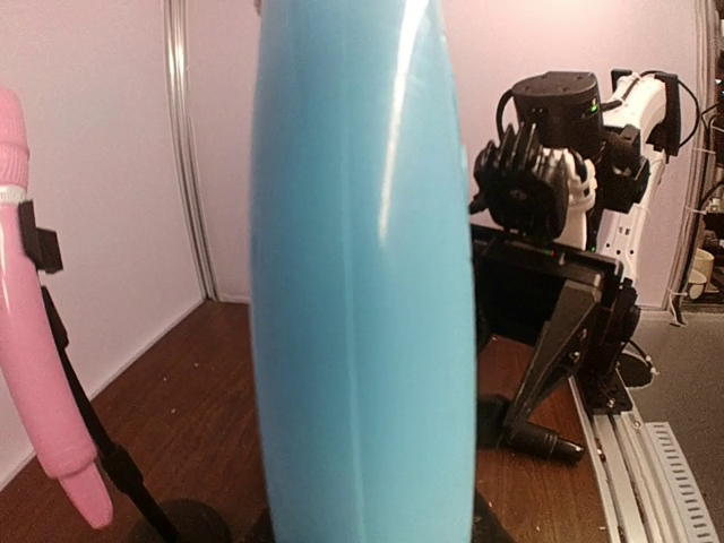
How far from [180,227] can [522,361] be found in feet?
2.353

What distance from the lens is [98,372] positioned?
0.523 m

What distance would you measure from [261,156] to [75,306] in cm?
63.4

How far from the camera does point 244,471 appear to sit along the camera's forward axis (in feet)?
1.239

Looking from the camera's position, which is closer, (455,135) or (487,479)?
(455,135)

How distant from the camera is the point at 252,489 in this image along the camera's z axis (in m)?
0.356

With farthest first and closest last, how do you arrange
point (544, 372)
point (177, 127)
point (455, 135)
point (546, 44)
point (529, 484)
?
point (177, 127) > point (546, 44) > point (529, 484) > point (544, 372) > point (455, 135)

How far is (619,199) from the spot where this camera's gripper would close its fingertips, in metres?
0.279

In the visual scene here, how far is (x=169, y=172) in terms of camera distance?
699 mm

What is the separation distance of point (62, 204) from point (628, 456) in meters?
0.853

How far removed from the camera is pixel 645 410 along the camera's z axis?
0.401 meters

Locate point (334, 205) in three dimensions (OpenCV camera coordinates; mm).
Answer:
(-4, -9, 43)

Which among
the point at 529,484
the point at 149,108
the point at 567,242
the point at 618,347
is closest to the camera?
the point at 567,242

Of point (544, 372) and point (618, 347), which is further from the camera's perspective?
point (618, 347)

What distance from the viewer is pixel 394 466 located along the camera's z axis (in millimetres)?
42

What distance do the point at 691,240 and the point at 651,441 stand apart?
435 millimetres

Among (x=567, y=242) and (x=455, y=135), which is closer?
(x=455, y=135)

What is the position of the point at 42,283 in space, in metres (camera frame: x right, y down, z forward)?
(-0.489, 0.001, 0.420)

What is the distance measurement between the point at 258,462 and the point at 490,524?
390mm

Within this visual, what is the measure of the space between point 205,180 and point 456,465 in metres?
0.838

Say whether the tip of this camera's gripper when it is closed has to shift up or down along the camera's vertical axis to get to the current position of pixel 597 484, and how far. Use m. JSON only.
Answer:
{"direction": "down", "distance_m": 0.165}

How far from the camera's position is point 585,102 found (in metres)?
0.188

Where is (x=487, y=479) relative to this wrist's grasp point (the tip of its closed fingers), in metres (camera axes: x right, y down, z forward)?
(0.122, 0.156, 0.264)

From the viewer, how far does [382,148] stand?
0.143 feet

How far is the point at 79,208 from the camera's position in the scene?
48.5 centimetres

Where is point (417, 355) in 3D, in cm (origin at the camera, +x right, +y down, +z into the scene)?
(0.5, 0.8, 4.3)

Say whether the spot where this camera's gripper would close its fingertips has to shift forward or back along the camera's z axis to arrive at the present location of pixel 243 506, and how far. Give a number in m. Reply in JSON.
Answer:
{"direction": "forward", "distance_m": 0.240}
